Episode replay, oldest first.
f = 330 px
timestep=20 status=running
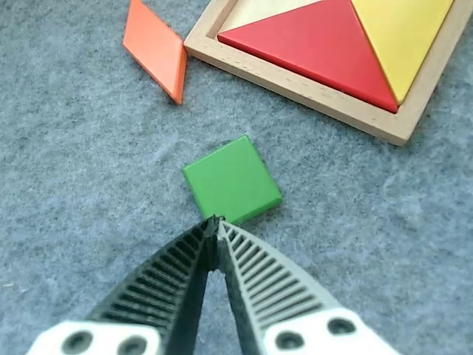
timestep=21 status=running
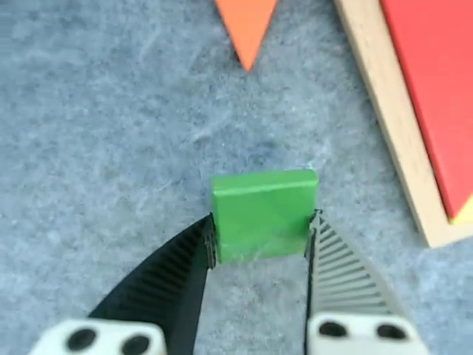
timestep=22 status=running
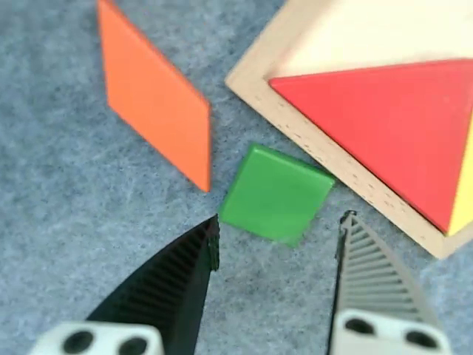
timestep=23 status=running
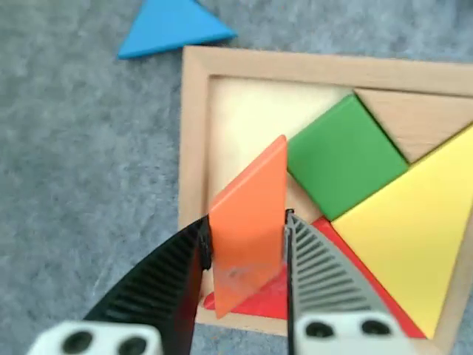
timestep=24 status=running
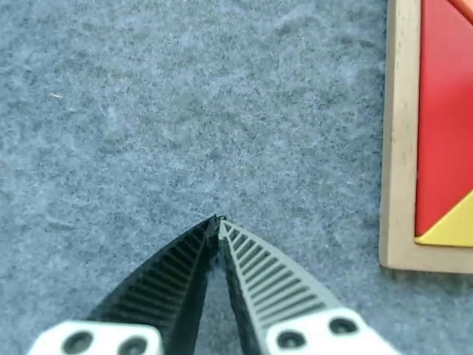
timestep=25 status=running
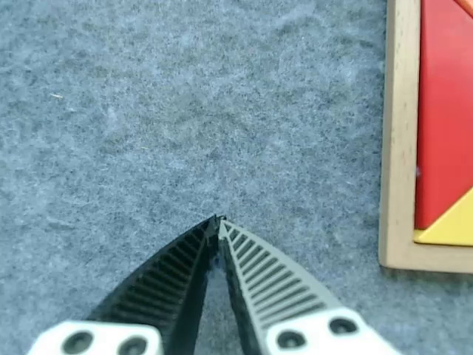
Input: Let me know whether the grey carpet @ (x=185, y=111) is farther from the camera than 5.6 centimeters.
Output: Yep
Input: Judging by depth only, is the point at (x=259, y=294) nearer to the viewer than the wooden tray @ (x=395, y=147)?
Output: Yep
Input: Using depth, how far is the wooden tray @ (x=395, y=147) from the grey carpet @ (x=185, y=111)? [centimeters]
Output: 8.2
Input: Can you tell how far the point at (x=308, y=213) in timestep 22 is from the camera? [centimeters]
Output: 13.6
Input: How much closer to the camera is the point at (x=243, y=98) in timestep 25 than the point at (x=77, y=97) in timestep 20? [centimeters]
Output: 5.4
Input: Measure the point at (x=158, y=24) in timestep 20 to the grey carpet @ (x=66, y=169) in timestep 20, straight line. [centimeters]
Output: 9.3
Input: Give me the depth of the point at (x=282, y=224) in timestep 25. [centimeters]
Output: 13.2
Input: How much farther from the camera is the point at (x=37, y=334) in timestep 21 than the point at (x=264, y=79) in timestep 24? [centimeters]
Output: 4.4
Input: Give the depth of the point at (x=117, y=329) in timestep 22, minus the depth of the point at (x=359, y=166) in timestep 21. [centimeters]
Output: -5.5
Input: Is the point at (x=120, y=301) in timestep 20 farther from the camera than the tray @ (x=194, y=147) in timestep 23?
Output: Nope
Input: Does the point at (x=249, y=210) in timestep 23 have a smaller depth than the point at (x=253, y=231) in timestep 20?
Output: Yep
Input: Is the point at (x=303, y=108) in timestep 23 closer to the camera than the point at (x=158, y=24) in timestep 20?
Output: Yep
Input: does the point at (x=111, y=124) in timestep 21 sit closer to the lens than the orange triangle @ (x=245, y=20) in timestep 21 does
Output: Nope
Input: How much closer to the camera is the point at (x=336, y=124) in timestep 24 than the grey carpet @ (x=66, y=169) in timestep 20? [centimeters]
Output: 4.5
